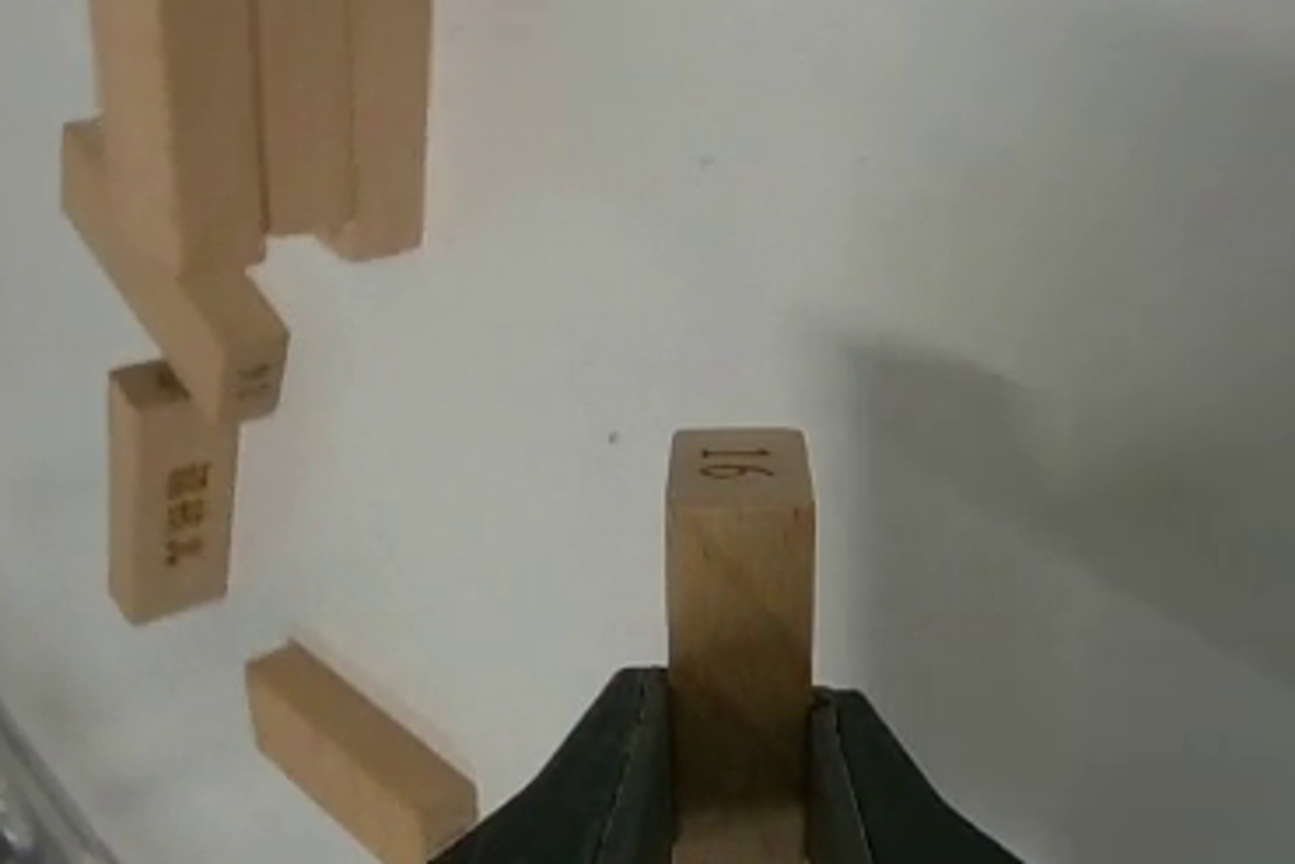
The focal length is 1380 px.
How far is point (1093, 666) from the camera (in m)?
0.161
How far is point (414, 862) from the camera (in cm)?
28.9
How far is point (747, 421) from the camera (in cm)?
19.1
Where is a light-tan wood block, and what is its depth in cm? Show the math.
Position in the image: (169, 491)
Edges: (110, 491), (232, 491)
Size in the image = 232 - 110 = 122 px
Real size ~ 2.7 cm
Distance from the camera = focal length * real size / size in the image = 1380 * 2.7 / 122 = 30.5 cm
